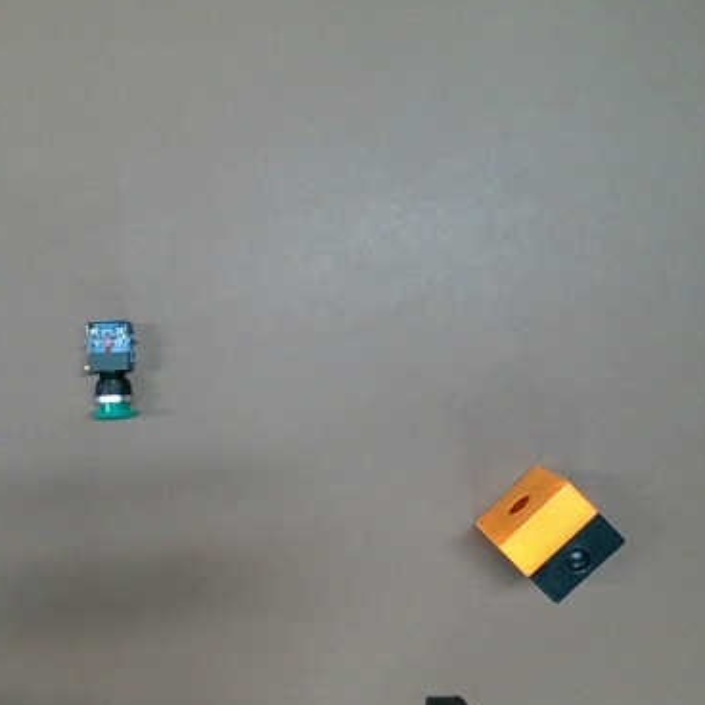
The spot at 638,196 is 0.0 centimeters above the tabletop.
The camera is 62.0 centimeters above the tabletop.
